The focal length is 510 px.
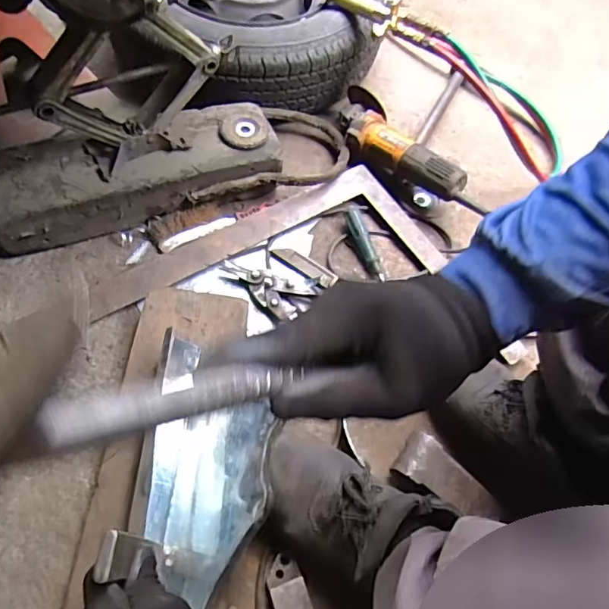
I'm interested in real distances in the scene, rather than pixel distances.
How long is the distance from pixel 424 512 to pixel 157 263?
0.490m

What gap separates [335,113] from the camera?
1.005m

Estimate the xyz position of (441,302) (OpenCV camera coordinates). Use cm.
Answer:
(8.2, -0.2, 31.1)

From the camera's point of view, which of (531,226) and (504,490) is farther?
(504,490)

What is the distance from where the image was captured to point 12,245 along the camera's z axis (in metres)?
0.712

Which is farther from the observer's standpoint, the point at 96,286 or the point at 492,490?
the point at 96,286

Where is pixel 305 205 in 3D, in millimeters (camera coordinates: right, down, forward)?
(1, -166, 838)

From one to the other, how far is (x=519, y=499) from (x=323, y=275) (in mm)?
390

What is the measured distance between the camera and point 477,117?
1062 millimetres

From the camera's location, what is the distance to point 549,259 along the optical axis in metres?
0.302

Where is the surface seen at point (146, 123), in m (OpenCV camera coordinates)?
(-0.233, -0.268, 0.737)

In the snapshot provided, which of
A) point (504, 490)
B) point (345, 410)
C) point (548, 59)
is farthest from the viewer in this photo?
point (548, 59)

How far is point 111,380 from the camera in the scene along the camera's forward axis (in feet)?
2.212

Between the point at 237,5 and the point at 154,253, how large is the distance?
0.478 meters

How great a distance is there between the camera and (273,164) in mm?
797

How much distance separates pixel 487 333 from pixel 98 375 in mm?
536

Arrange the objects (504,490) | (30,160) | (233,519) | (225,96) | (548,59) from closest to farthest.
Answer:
(233,519) → (504,490) → (30,160) → (225,96) → (548,59)

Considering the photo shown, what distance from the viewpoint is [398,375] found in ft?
0.940

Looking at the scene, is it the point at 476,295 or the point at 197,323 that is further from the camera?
the point at 197,323

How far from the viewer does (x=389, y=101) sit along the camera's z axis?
105.9 cm

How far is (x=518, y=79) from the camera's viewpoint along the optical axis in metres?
1.269

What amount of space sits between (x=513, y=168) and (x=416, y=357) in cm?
83.0

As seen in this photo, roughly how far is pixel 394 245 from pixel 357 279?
0.098 meters
